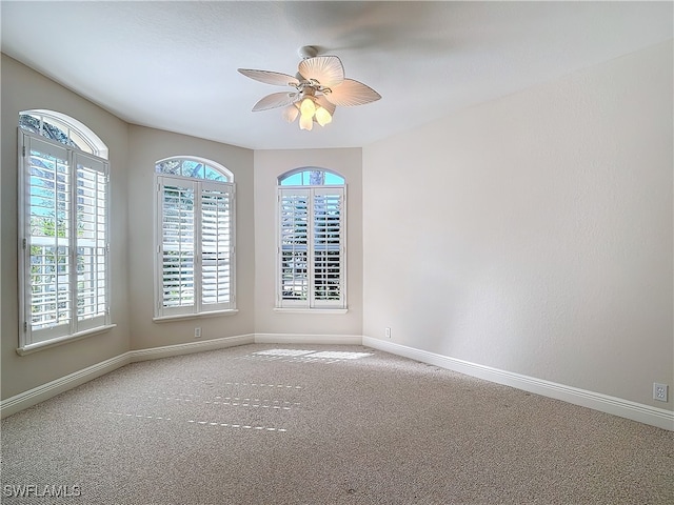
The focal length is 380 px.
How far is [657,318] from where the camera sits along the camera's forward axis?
9.16ft

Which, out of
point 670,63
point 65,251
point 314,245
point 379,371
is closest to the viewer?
point 670,63

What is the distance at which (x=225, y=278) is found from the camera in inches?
205

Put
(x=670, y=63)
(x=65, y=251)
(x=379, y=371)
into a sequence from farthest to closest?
1. (x=379, y=371)
2. (x=65, y=251)
3. (x=670, y=63)

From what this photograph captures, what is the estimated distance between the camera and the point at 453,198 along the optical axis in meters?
4.20

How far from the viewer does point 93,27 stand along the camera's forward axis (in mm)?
2555

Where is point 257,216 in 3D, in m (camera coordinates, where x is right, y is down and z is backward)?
(-1.15, -0.52, -5.49)

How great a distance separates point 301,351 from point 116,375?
2.10 m

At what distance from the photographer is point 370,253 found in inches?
208

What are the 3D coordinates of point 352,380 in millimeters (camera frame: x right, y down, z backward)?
(155, 1300, -3865)

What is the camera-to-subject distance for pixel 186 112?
4.07 metres

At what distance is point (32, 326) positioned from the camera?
3.14 m

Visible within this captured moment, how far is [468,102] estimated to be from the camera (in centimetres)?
386

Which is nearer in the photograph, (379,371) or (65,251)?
(65,251)

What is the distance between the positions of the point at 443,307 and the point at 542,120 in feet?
6.95

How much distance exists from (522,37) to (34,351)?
4513mm

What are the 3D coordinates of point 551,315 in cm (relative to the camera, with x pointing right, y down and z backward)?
(190, 56, -338)

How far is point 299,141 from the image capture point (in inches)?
202

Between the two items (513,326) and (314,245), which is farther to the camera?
(314,245)

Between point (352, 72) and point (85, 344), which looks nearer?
point (352, 72)

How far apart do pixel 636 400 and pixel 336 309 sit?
340cm

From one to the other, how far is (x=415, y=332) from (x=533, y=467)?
242 centimetres

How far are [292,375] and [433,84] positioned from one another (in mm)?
3178
